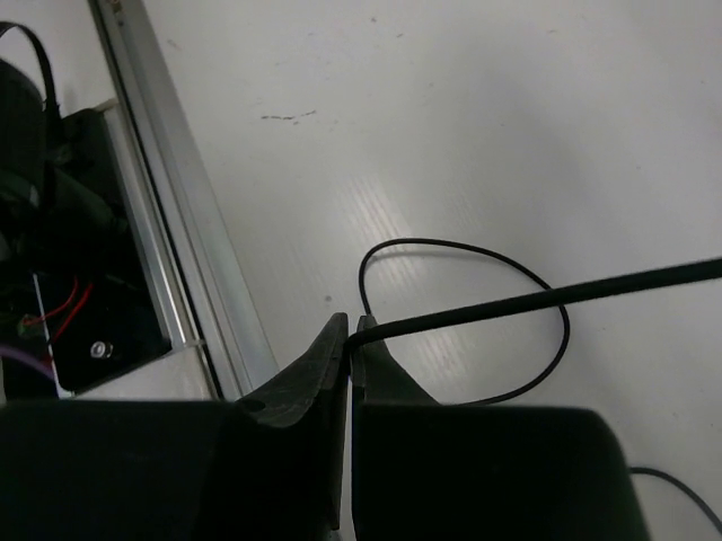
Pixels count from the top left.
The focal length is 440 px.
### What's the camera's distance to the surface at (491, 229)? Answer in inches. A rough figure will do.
11 inches

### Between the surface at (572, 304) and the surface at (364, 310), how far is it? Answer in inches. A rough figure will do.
5 inches

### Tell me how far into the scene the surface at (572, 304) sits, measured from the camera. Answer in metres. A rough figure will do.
0.26 metres

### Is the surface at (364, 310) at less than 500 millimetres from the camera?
Yes

